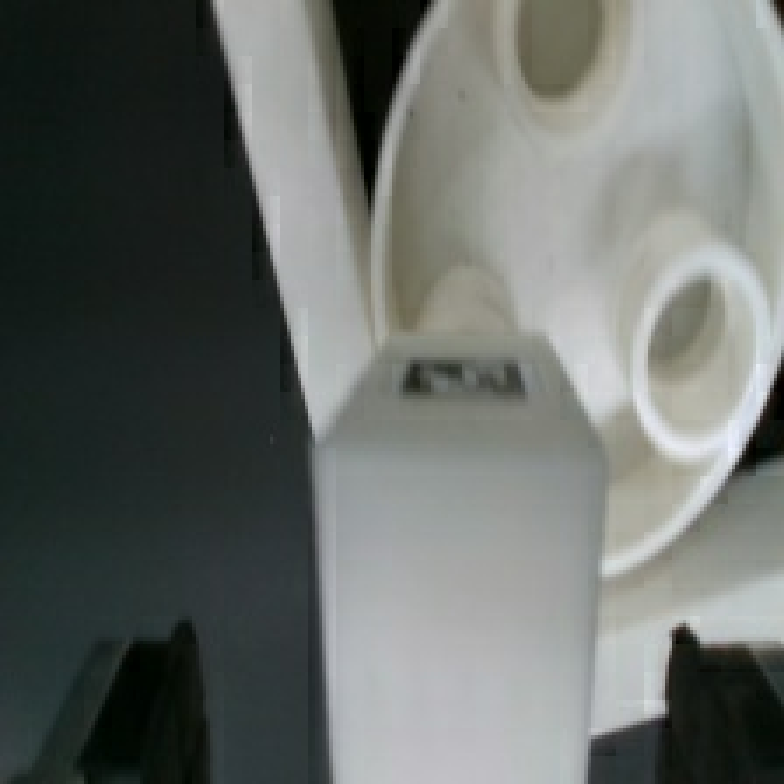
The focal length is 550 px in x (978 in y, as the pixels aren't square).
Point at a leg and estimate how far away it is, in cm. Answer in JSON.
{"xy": [467, 491], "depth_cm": 6.8}
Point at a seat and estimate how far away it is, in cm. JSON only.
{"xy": [491, 176], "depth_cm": 15.2}
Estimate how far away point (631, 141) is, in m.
0.15
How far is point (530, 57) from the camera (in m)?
0.14
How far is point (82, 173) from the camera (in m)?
0.17
